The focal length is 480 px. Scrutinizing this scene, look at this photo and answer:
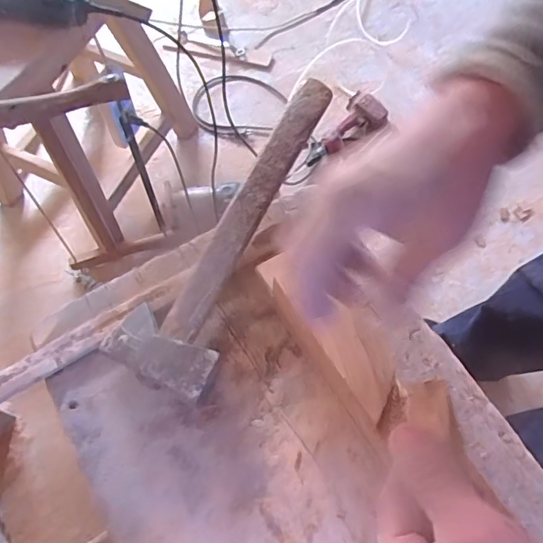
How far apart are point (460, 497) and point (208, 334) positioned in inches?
9.48

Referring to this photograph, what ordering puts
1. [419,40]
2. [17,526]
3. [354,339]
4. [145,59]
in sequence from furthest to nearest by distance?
[419,40] → [145,59] → [17,526] → [354,339]

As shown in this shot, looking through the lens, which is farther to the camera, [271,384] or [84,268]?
[84,268]

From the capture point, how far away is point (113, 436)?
368 mm

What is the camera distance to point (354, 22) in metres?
1.490

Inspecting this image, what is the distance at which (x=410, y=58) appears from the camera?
1.465 metres

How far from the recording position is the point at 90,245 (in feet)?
3.860

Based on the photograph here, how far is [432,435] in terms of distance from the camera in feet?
0.839

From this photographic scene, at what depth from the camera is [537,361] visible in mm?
876

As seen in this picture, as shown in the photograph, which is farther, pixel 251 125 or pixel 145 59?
pixel 251 125

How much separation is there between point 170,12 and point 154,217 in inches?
26.84

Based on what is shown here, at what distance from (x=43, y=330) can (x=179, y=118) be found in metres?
0.971

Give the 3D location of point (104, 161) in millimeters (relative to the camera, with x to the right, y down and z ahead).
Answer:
(-465, -306, 1335)

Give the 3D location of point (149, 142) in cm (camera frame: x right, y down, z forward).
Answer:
(-29.0, -30.6, 114.4)

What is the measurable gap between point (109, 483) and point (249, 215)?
23.7 centimetres

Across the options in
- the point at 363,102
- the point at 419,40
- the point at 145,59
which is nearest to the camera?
the point at 145,59

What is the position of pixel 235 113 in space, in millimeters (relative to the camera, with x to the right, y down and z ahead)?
(-102, -448, 1375)

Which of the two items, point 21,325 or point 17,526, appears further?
point 21,325

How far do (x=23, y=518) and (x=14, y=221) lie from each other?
705 mm

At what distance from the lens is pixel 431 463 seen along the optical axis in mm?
236

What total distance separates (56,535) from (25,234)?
2.342 feet

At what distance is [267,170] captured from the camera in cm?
42.4

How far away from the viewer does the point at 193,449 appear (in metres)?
0.368
